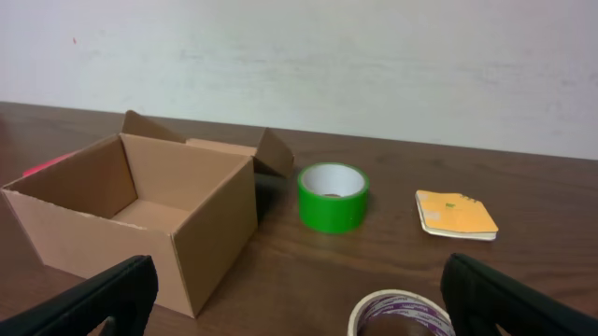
### What is the distance between the camera and the yellow spiral notepad, in centimeters? Answer in a sentence.
The camera is 36.1 centimeters from the yellow spiral notepad.

### How far must the jaws travel forward to reach the level of the box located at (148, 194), in centimeters? Tell me briefly.
Still 28.6 centimeters.

### Quick one: lateral offset from the jaws to the green tape roll, in centimeters? Tell me briefly.
Should be 4.9 centimeters right.

